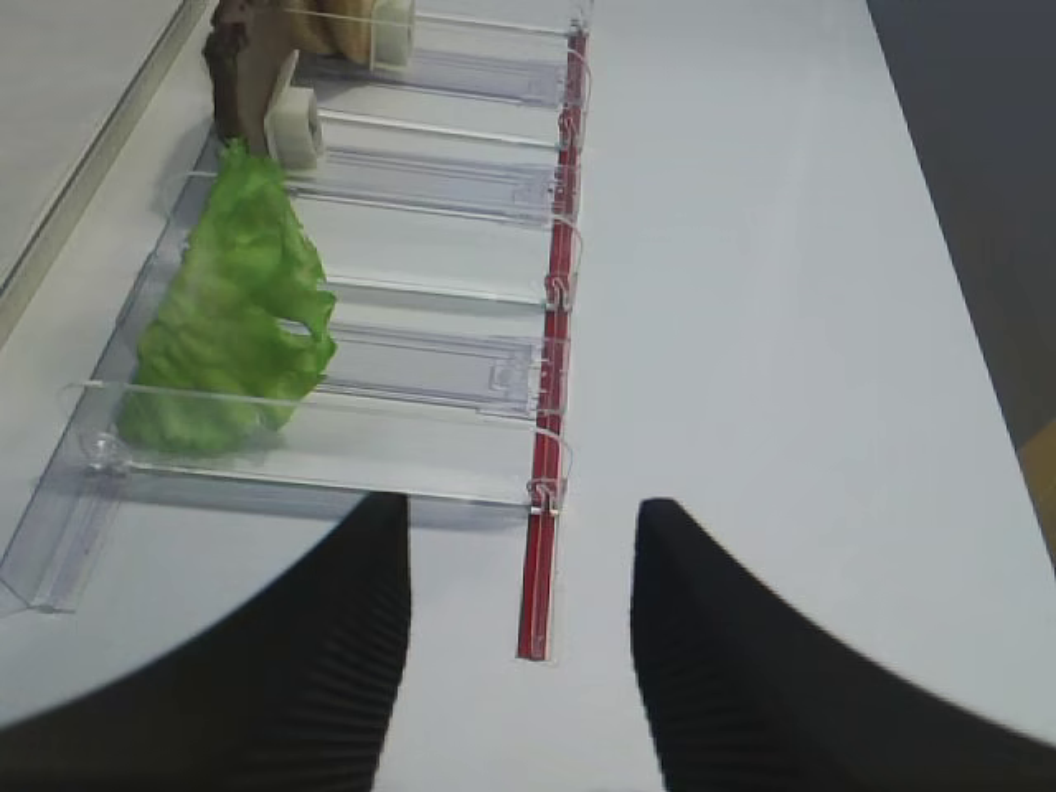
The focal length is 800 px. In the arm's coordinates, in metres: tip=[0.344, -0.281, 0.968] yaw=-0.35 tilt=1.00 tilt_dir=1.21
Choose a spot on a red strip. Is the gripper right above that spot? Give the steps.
Red strip: pixel (537, 598)
Where the gripper would land: (521, 759)
Gap right in the image ≈ 0.005 m
Gap up in the image ≈ 0.053 m
Image right, in the arm's axes = (cos(yaw), sin(yaw)) = (cos(-0.35), sin(-0.35)) = (0.939, -0.343)
Image up, in the arm's axes = (-sin(yaw), cos(yaw)) = (0.343, 0.939)
Move = gap right · image right + gap up · image up = 0.005 · (0.939, -0.343) + 0.053 · (0.343, 0.939) = (0.023, 0.048) m
Goal = tip + move = (0.344, -0.281) + (0.023, 0.048) = (0.367, -0.233) m
Distance to move = √(0.023² + 0.048²) = 0.053 m
Lined up (within 0.02 m)? 0.053 ≥ 0.02, so no
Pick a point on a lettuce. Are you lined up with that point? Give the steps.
Lettuce: pixel (221, 337)
Where the gripper would land: (521, 759)
Gap right in the image ≈ -0.109 m
Gap up in the image ≈ 0.129 m
Image right, in the arm's axes = (cos(yaw), sin(yaw)) = (cos(-0.35), sin(-0.35)) = (0.939, -0.343)
Image up, in the arm's axes = (-sin(yaw), cos(yaw)) = (0.343, 0.939)
Move = gap right · image right + gap up · image up = -0.109 · (0.939, -0.343) + 0.129 · (0.343, 0.939) = (-0.058, 0.159) m
Goal = tip + move = (0.344, -0.281) + (-0.058, 0.159) = (0.286, -0.122) m
Distance to move = √((-0.058)² + 0.159²) = 0.169 m
Lined up (within 0.02 m)? 0.169 ≥ 0.02, so no
